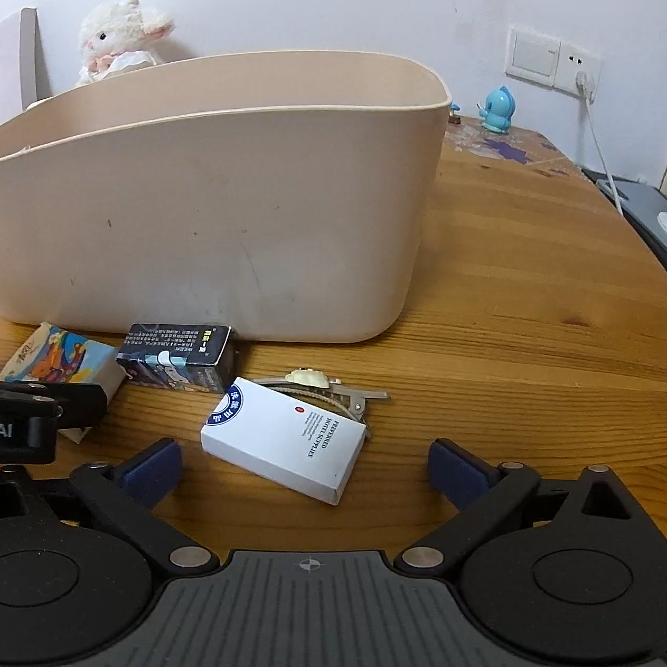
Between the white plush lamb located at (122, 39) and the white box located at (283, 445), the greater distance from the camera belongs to the white plush lamb.
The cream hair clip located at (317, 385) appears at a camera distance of 16.1 centimetres.
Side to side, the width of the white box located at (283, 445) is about 3.3 centimetres.
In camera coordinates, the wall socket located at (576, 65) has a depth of 39.0 centimetres.
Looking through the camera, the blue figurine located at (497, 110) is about 43.4 centimetres away.
